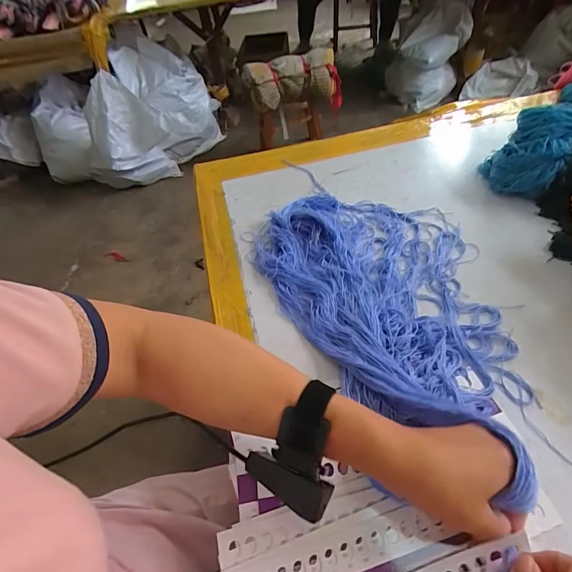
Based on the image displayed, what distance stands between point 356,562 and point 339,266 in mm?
336

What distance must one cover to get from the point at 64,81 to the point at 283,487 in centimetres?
249.5

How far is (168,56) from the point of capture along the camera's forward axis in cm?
198.6

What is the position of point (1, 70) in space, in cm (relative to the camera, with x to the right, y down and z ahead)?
(-133.9, -101.2, 183.7)

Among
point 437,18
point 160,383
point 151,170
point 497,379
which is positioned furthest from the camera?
point 437,18

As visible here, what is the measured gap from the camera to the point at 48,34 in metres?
1.765

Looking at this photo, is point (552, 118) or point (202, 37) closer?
point (552, 118)

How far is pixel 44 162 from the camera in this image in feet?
6.895

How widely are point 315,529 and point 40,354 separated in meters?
0.250

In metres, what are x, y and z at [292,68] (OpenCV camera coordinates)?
(0.026, -0.923, 1.631)

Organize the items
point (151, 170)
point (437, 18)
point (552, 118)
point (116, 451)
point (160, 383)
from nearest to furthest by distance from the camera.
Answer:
point (160, 383), point (116, 451), point (552, 118), point (151, 170), point (437, 18)

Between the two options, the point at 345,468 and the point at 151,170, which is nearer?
the point at 345,468

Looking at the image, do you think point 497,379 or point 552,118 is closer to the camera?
point 497,379

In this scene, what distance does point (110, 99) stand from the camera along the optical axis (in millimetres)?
1619

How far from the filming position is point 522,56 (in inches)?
84.82

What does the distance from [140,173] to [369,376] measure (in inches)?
73.27

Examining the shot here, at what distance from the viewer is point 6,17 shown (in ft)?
5.748

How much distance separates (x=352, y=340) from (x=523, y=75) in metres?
2.395

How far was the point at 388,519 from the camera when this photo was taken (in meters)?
0.309

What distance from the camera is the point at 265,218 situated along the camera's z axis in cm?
60.9

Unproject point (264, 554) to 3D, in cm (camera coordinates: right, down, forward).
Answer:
(-1.8, 22.0, 30.2)

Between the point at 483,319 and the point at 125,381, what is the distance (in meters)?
0.390

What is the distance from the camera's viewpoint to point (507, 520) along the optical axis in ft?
0.908
